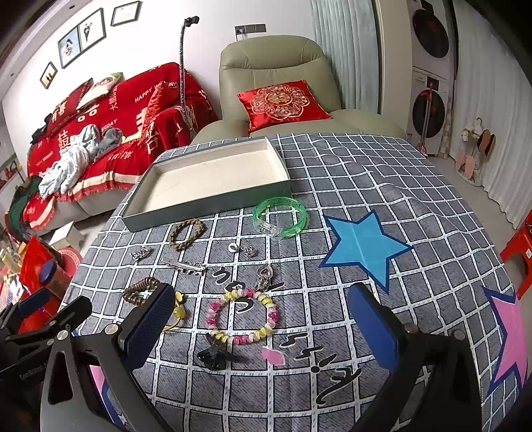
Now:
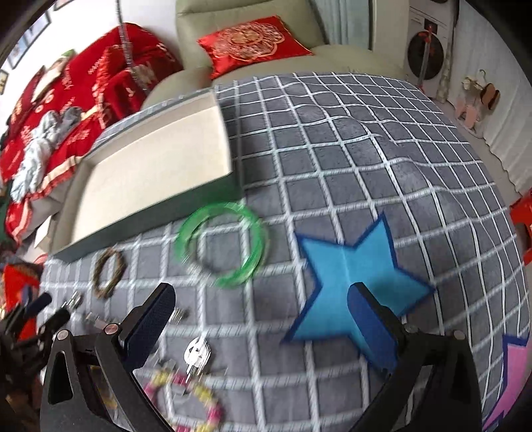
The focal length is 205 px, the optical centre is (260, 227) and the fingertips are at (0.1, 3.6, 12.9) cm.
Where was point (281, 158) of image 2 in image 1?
[313, 182]
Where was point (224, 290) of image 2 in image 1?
[283, 239]
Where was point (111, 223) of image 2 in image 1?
[193, 200]
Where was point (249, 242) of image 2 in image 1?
[298, 218]
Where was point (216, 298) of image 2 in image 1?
[277, 244]
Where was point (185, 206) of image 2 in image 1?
[254, 199]
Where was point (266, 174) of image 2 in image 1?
[305, 189]
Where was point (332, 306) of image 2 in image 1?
[347, 249]
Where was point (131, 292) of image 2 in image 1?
[209, 244]
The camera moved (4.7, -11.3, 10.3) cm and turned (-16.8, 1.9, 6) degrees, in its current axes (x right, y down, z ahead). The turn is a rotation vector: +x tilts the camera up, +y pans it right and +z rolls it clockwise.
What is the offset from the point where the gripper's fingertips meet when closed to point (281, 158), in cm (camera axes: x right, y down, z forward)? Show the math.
Match in image 1: (313, 182)
Lens distortion: small
Without the rotation = (313, 182) rotated by (16.8, -1.9, -6) degrees = (303, 107)
Parallax in y = 107 - 158 = -51 px
Pixels from centre = 107 - 227 = -120 px
Depth = (focal length * move down - pixels from centre * move ahead) / parallax = (205 * (-11.3) - (-120) * 10.3) / (-51) = (-2316.5 - (-1236)) / (-51) = -1080.5 / (-51) = 21.2 cm
Right of the camera: about 2.3 cm
Down from the camera: about -7.4 cm
Offset = (right, down, depth) - fingertips = (2.3, -7.4, 21.2) - (0.1, 3.6, 12.9) = (2.2, -11.0, 8.3) cm
Between the fingers? no
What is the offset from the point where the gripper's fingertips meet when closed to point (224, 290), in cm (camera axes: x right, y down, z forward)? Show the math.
Match in image 1: (283, 239)
Lens distortion: small
Without the rotation = (283, 239) rotated by (16.8, -1.9, -6) degrees = (275, 176)
Parallax in y = 176 - 290 = -114 px
Pixels from centre = 176 - 227 = -51 px
Depth = (focal length * move down - pixels from centre * move ahead) / parallax = (205 * (-11.3) - (-51) * 10.3) / (-114) = (-2316.5 - (-525.3)) / (-114) = -1791.2 / (-114) = 15.7 cm
Right of the camera: about -2.9 cm
Down from the camera: about 5.1 cm
Offset = (right, down, depth) - fingertips = (-2.9, 5.1, 15.7) - (0.1, 3.6, 12.9) = (-3.0, 1.5, 2.8) cm
Between the fingers? no
